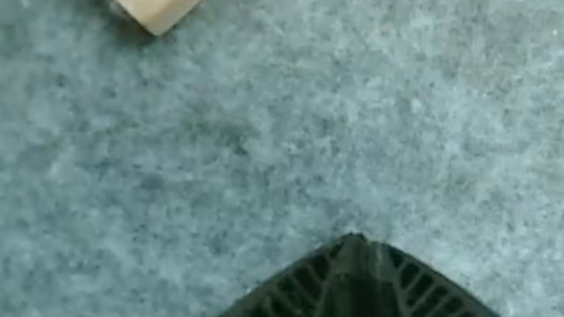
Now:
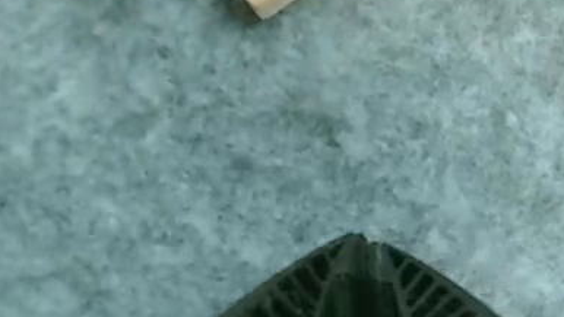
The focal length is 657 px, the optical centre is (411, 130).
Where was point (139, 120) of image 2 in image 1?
[42, 152]
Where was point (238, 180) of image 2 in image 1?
[150, 200]
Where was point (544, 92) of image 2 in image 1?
[447, 75]
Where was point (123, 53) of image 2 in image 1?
[19, 87]
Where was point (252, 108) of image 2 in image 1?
[156, 126]
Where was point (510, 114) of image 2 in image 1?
[415, 100]
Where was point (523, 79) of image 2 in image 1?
[424, 64]
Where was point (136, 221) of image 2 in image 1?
[51, 253]
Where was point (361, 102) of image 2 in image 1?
[265, 107]
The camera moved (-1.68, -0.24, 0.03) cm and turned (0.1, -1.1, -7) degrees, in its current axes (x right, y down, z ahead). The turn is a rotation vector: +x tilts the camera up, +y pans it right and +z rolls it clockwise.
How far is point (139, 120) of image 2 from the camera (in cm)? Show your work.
In image 1: (42, 152)
Lens distortion: small
Without the rotation = (42, 152) rotated by (-0.1, 1.1, 7) degrees = (58, 109)
Disparity in x = 58 - 139 = -81 px
Pixels from centre = 58 - 411 = -353 px
Depth = (focal length * move right - pixels from centre * move ahead) / disparity = (657 * (-1.68) - (-353) * 0.03) / (-81) = (-1103.76 - (-10.59)) / (-81) = -1093.17 / (-81) = 13.5 cm
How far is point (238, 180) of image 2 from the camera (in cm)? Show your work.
In image 1: (150, 200)
Lens distortion: small
Without the rotation = (150, 200) rotated by (-0.1, 1.1, 7) degrees = (158, 169)
Disparity in x = 158 - 238 = -80 px
Pixels from centre = 158 - 411 = -253 px
Depth = (focal length * move right - pixels from centre * move ahead) / disparity = (657 * (-1.68) - (-253) * 0.03) / (-80) = (-1103.76 - (-7.59)) / (-80) = -1096.17 / (-80) = 13.7 cm
